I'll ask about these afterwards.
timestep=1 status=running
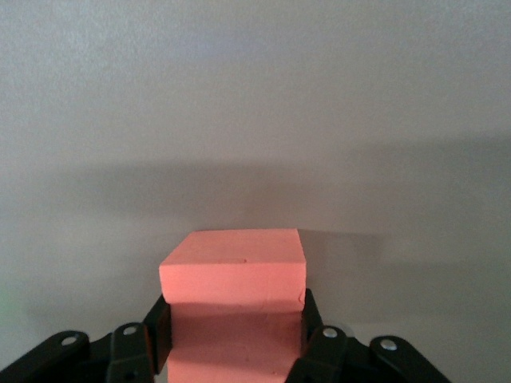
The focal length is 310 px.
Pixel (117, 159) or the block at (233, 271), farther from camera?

pixel (117, 159)

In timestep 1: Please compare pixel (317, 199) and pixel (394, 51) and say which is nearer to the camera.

pixel (394, 51)

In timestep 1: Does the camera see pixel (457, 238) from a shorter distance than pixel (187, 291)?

no

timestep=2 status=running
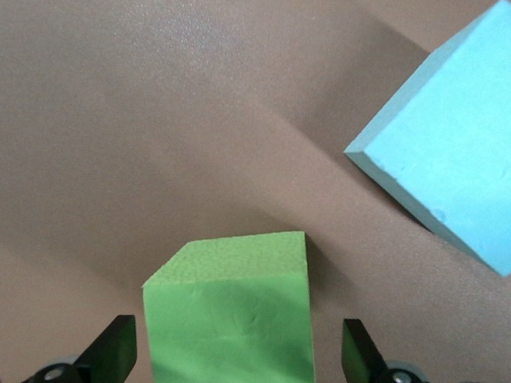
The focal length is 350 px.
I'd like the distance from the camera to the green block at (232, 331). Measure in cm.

11.9 cm

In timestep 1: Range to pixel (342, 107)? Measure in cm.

15.8 cm

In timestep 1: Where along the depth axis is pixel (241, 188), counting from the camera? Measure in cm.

17.6 cm

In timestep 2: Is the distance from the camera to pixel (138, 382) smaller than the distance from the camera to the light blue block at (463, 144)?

no

